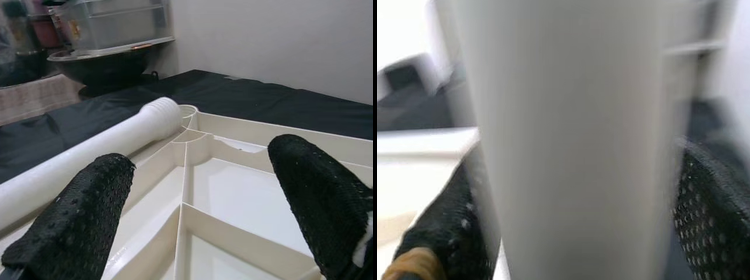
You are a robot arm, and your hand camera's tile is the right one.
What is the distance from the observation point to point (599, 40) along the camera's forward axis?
0.049 meters

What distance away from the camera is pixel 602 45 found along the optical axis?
0.162 ft

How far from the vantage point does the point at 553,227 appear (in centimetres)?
5.7

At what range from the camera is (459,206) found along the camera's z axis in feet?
0.206

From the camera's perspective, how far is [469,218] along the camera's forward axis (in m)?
0.061

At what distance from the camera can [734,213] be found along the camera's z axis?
60mm

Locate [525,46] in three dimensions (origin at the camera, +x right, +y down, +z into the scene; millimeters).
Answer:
(-7, -16, 50)

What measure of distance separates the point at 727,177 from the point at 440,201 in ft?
0.213

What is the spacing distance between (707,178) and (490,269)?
0.054m

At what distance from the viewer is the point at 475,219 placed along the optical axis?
0.062 metres

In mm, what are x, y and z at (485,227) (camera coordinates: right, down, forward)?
(-17, 19, 63)

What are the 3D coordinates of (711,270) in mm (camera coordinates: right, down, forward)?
(32, 28, 65)

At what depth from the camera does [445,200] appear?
0.065m

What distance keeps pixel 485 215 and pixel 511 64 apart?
31mm

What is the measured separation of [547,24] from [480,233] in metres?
0.044

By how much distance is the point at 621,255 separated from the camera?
0.192 feet
